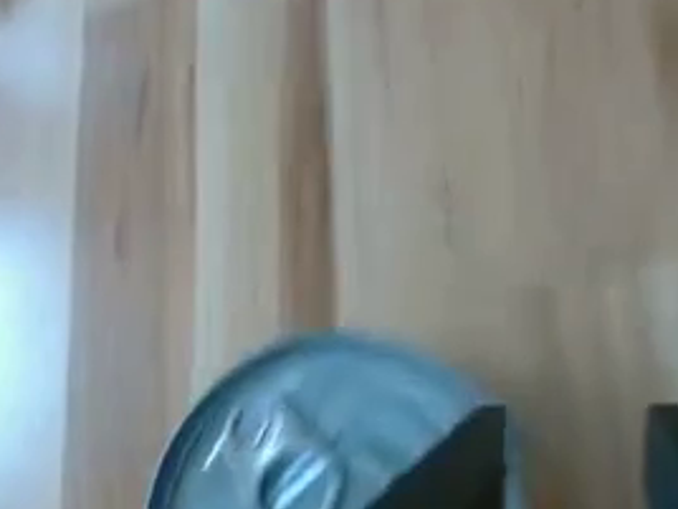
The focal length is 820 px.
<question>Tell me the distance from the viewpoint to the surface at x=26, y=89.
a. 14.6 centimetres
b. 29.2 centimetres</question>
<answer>b. 29.2 centimetres</answer>
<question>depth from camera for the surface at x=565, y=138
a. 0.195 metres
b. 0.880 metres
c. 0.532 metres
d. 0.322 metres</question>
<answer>a. 0.195 metres</answer>
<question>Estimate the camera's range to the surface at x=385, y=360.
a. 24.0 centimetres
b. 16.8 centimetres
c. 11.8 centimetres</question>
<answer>b. 16.8 centimetres</answer>
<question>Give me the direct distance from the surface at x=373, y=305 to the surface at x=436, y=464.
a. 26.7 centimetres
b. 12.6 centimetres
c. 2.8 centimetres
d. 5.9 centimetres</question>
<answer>b. 12.6 centimetres</answer>
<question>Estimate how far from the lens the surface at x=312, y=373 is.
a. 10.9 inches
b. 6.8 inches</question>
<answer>b. 6.8 inches</answer>
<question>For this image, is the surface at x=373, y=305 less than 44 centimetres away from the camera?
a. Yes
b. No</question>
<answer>a. Yes</answer>
